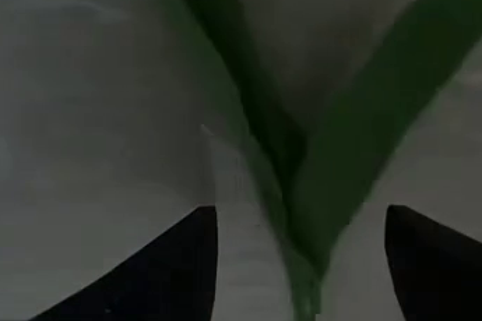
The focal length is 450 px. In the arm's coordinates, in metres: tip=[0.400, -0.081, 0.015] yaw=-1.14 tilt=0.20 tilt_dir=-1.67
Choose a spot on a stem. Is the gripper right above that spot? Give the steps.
Stem: at (294, 267)
Where the gripper would land: (295, 203)
Error right in the picture ≈ 0.001 m
Error up in the picture ≈ -0.025 m
Picture right, in the arm's axes = (cos(yaw), sin(yaw)) = (cos(-1.14), sin(-1.14)) = (0.418, -0.909)
Picture up, in the arm's axes = (-sin(yaw), cos(yaw)) = (0.909, 0.418)
Move = error right × picture right + error up × picture up = 0.001 × (0.418, -0.909) + (-0.025) × (0.909, 0.418) = (-0.022, -0.011) m
Goal = tip + move = (0.400, -0.081) + (-0.022, -0.011) = (0.378, -0.092) m
Distance to move = √((-0.022)² + (-0.011)²) = 0.025 m
Lined up (within 0.02 m)? 0.025 ≥ 0.02, so no
